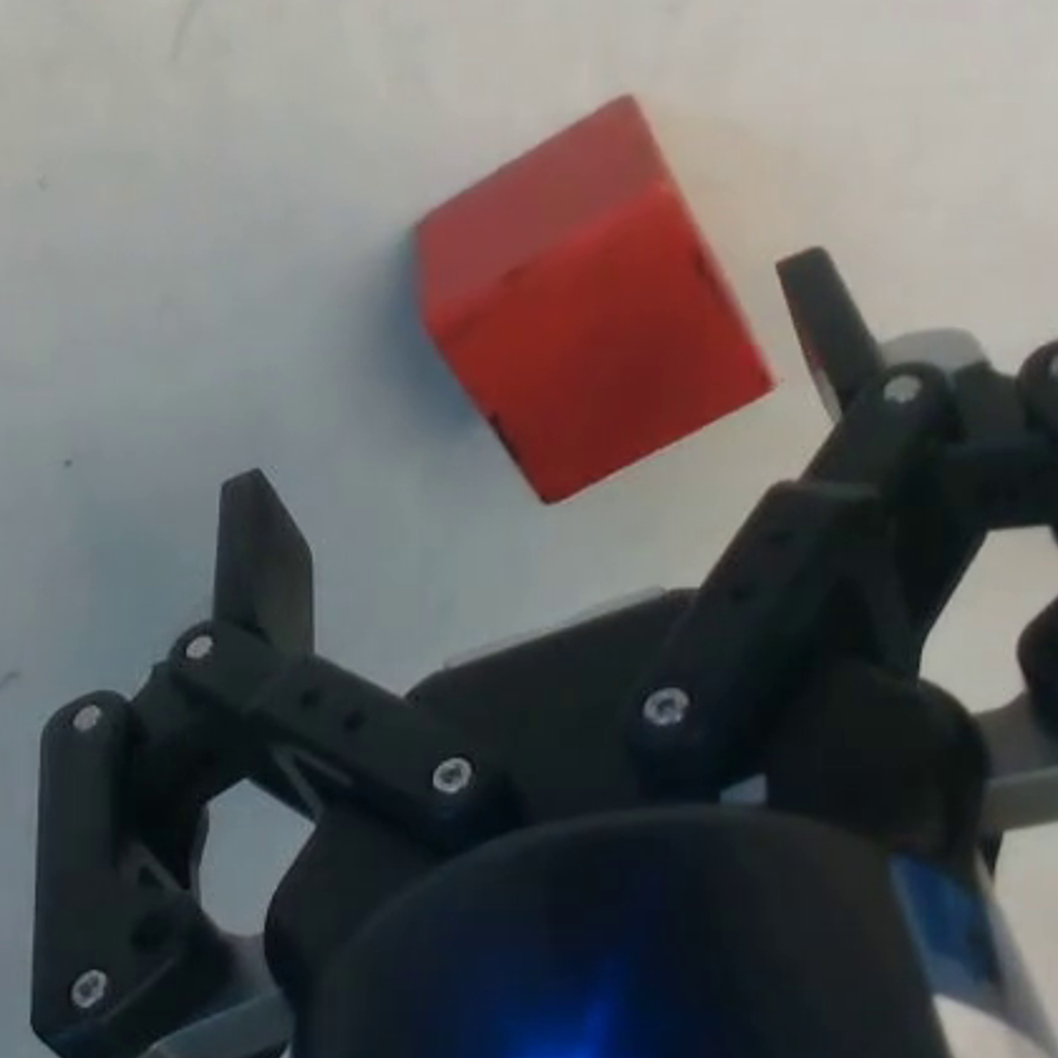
narrower than 10 cm, the red cube seen at (580, 311)? Yes or no? Answer: Yes.
Guess how far the red cube seen at (580, 311) is from the lens. Reply in plain English. Answer: Close to 27.6 cm.
